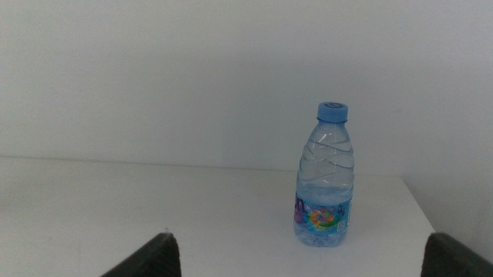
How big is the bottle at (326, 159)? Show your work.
True span ≈ 16.5 cm
Endpoints: (320, 245), (331, 103)
Apparent span = sqrt((331 - 320)^2 + (245 - 103)^2) = 142 px
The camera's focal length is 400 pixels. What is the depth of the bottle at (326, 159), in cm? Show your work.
Distance = focal length * true span / apparent span = 400 * 16.5 / 142 = 46.5 cm
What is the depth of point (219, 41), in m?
0.583
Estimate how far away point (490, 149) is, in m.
0.654
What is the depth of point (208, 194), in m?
0.586
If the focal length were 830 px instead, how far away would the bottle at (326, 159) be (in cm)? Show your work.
Distance = focal length * true span / apparent span = 830 * 16.5 / 142 = 96.4 cm
